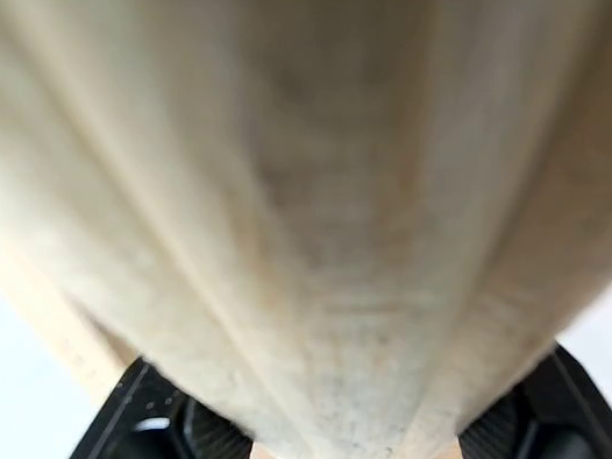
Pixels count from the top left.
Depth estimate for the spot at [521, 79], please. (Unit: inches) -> roughly 1.4 in
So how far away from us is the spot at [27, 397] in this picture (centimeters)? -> roughly 30.0 cm
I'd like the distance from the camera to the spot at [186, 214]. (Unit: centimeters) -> roughly 4.7 cm
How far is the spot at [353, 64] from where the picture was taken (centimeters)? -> roughly 3.6 cm
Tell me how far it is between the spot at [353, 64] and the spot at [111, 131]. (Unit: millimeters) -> roughly 35 mm
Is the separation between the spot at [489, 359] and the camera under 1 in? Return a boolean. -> false
